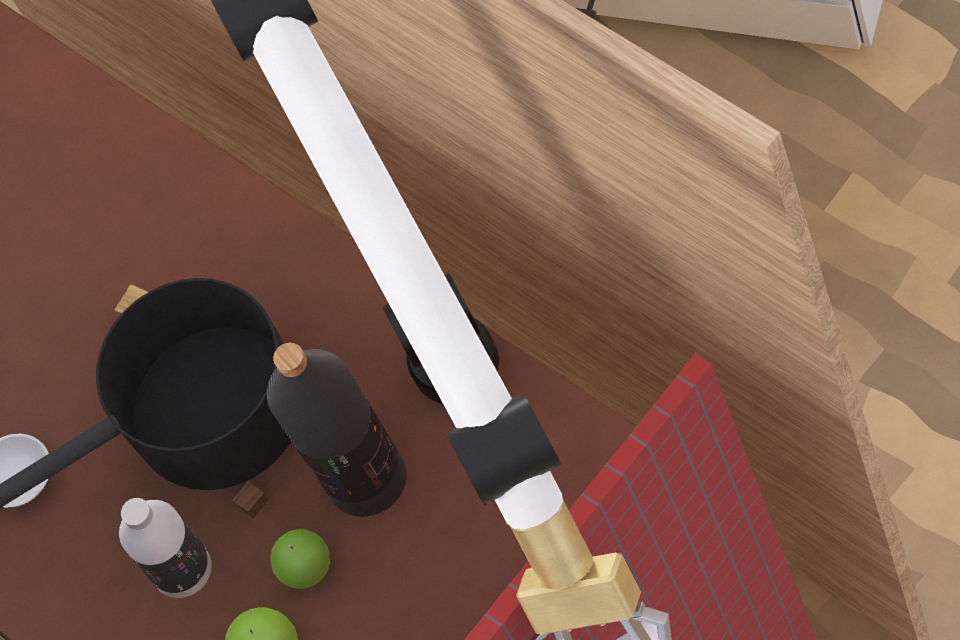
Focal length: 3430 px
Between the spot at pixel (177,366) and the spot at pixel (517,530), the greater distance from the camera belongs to the spot at pixel (177,366).
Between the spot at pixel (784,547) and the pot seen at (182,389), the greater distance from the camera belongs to the spot at pixel (784,547).
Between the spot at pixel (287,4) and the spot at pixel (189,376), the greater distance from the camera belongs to the spot at pixel (189,376).
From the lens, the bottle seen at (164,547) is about 3.52 m away.
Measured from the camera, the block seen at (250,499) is 3.63 m away.
